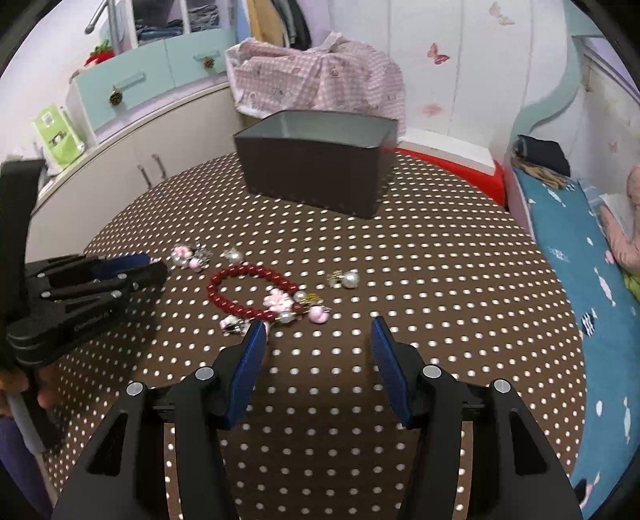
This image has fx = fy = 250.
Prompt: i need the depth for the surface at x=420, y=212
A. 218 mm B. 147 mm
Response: A

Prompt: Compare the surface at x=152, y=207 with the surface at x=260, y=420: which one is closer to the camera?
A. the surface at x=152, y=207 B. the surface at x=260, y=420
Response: B

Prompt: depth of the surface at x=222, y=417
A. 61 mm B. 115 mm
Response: A

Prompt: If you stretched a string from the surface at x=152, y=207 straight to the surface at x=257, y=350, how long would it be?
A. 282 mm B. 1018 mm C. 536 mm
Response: A

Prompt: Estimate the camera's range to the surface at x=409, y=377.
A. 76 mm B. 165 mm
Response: A

